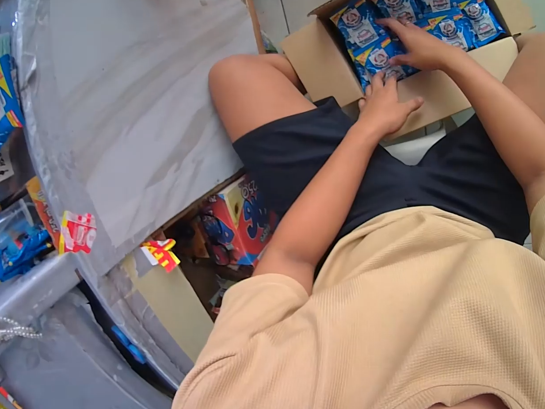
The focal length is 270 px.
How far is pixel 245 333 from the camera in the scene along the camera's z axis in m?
0.234

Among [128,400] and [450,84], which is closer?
[128,400]

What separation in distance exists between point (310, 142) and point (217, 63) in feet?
0.761

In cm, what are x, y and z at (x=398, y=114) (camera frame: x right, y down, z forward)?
(19.5, -14.3, 37.9)

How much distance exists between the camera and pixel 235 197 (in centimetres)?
54.1

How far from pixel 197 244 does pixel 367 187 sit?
409 mm

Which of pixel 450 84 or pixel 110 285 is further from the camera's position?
pixel 450 84

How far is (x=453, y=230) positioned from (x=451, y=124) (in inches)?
11.66

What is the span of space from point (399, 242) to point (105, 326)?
1.396 ft

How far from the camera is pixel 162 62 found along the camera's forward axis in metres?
0.379

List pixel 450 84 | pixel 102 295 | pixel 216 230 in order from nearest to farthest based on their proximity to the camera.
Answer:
pixel 102 295, pixel 450 84, pixel 216 230

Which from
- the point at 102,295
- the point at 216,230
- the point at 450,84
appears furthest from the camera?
the point at 216,230

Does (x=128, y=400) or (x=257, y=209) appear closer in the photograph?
(x=128, y=400)

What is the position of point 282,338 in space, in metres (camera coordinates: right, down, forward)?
(0.006, 0.119, 0.222)

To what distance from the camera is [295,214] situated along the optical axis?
38.6 cm

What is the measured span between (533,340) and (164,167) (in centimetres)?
48.1

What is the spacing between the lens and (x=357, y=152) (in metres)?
0.378

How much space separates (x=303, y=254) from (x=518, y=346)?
29.6 centimetres

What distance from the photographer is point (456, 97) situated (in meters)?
0.398

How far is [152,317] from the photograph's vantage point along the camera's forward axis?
351 millimetres

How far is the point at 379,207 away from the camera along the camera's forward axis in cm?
36.8

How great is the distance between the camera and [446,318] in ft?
0.532

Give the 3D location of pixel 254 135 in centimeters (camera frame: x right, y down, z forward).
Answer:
(-3.1, -11.5, 44.9)
